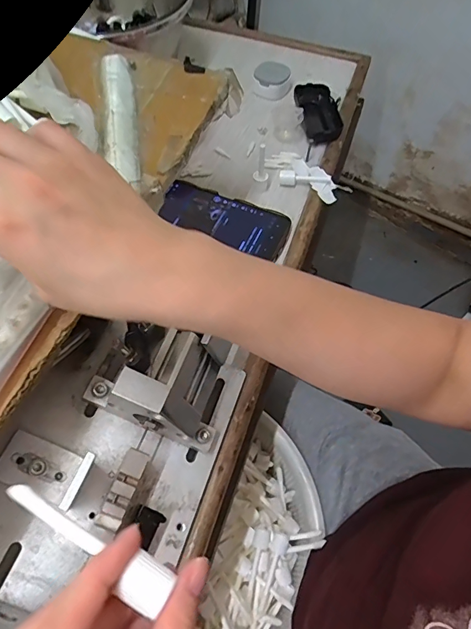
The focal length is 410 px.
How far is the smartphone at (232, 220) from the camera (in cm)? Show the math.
Edges: (164, 199), (286, 241)
Actual span parallel to the image plane ~ 15.6 cm
Span in the image = sqrt((286 - 164)**2 + (241 - 199)**2) = 129 px
Depth = focal length * actual span / span in the image = 410 * 15.6 / 129 = 49.6 cm
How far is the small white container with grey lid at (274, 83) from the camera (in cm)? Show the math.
Edges: (273, 61), (273, 101)
Actual span parallel to the image plane ~ 6.1 cm
Span in the image = 101 - 61 = 40 px
Depth = focal length * actual span / span in the image = 410 * 6.1 / 40 = 62.5 cm
